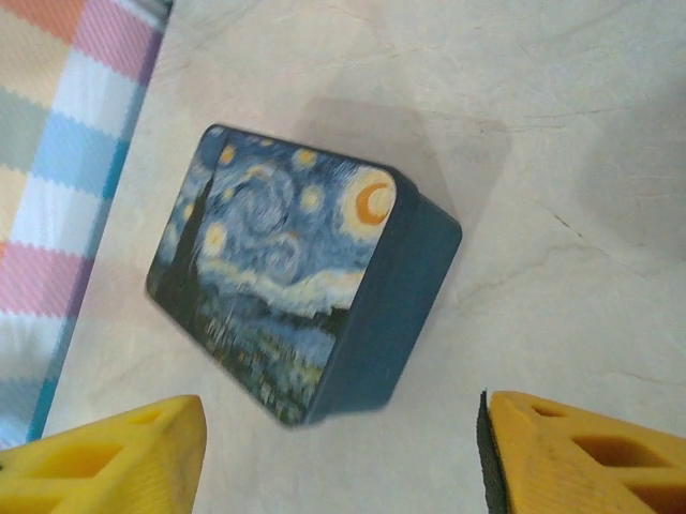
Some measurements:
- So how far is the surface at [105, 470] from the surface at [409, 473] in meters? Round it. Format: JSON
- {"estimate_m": 0.20}
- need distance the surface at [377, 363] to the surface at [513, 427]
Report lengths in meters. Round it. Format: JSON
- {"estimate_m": 0.14}
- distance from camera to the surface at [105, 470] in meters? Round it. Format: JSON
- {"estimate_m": 0.06}
